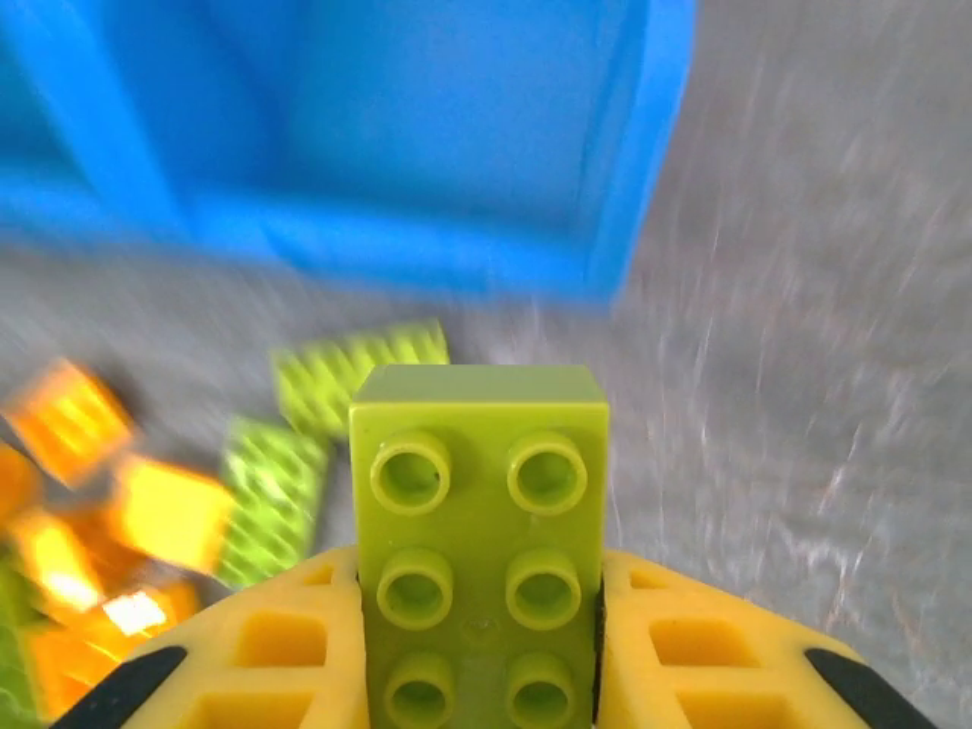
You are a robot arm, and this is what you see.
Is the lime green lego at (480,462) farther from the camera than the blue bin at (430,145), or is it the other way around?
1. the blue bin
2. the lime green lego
1.
